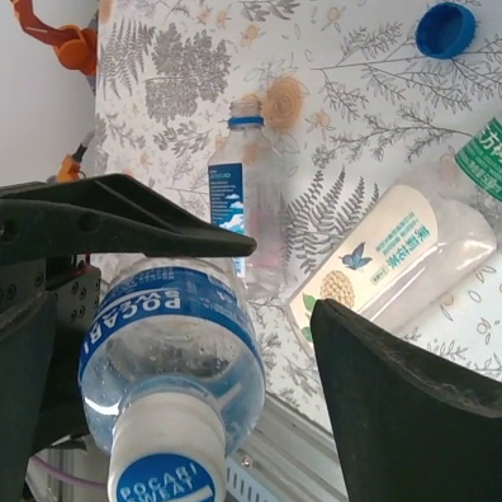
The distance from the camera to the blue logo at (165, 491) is 12 cm.
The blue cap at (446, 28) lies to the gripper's right.
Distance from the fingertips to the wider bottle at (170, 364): 2 cm.
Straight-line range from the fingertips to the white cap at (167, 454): 4 cm.
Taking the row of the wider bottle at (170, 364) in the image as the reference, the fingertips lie above it.
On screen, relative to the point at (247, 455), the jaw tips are higher.
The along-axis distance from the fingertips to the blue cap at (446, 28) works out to 21 cm.
